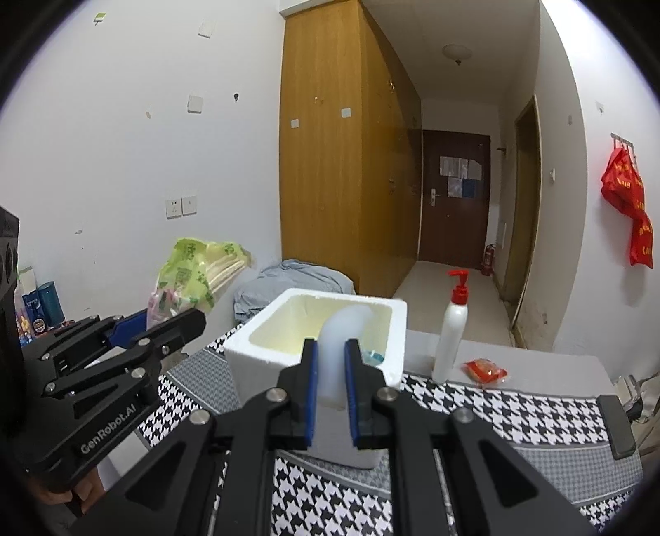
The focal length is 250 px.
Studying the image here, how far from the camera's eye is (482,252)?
3255 millimetres

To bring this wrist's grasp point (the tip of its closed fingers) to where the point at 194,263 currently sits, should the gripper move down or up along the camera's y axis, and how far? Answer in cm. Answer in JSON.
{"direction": "up", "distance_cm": 4.8}

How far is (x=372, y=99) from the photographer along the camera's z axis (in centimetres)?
129.4

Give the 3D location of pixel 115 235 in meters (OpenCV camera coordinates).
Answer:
(-0.859, -0.182, 0.723)

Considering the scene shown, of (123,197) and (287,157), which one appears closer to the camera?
(123,197)

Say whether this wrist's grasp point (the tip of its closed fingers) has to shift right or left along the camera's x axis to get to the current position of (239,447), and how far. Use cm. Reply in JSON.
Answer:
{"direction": "left", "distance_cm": 2.6}

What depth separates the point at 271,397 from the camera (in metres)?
0.08

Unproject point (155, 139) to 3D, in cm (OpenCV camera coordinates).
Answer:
(-75.7, -61.2, 77.0)

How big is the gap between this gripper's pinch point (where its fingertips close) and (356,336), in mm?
17

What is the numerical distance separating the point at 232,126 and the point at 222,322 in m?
1.10

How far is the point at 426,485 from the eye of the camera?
41 millimetres

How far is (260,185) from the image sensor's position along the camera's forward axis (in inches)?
56.35

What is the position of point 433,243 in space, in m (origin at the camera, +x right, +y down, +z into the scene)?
(1.561, -0.560, 3.582)

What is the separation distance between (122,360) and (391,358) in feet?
0.68

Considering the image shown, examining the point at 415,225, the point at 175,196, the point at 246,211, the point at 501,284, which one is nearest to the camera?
the point at 175,196

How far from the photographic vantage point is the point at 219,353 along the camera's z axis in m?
0.47

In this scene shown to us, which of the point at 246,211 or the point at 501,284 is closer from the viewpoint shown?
the point at 246,211

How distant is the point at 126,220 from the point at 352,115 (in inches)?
50.01

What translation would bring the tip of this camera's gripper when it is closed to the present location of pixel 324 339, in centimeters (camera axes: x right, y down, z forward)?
(-0.5, -0.5, 0.5)

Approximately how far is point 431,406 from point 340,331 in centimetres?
30.6

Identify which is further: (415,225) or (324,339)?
(415,225)

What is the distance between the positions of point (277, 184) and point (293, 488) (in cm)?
164.3

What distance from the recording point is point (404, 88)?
77.80 inches

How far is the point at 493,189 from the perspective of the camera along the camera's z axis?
113.98 inches

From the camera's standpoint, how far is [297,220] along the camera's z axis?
1610 millimetres

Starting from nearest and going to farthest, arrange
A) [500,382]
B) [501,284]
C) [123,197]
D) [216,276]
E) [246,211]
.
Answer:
[216,276] < [500,382] < [123,197] < [246,211] < [501,284]

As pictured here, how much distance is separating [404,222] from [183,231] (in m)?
2.12
